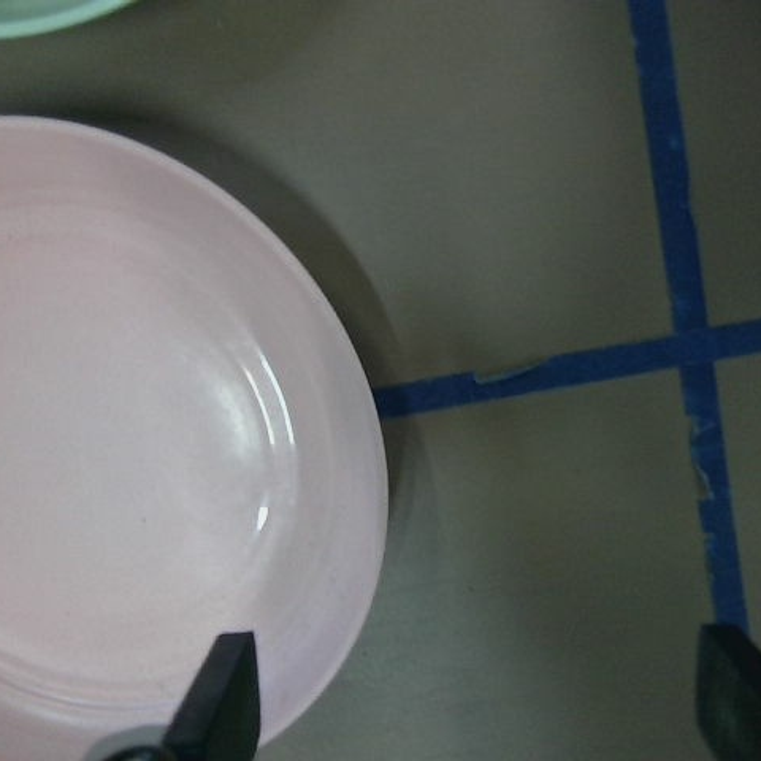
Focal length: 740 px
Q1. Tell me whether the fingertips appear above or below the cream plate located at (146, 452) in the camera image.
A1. below

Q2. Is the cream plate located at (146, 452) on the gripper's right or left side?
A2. left

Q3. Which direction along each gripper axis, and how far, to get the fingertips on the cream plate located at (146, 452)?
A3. 9.7cm to the left, 2.8cm up, 7.3cm forward

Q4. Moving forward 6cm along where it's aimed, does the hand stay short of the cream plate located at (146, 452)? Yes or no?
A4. yes

